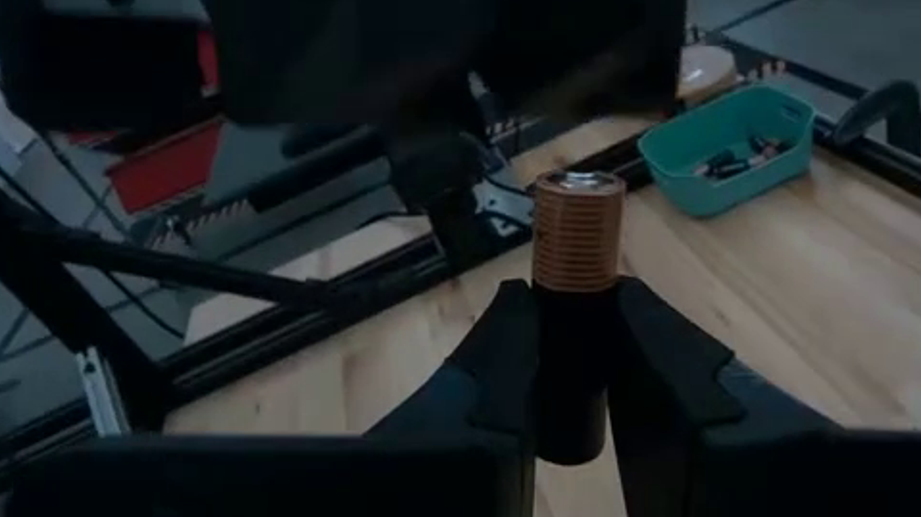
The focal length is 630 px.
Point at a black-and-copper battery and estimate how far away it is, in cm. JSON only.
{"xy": [577, 198], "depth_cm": 9.0}
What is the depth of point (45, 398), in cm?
230.4
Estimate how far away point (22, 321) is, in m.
2.824
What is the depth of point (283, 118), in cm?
14.2
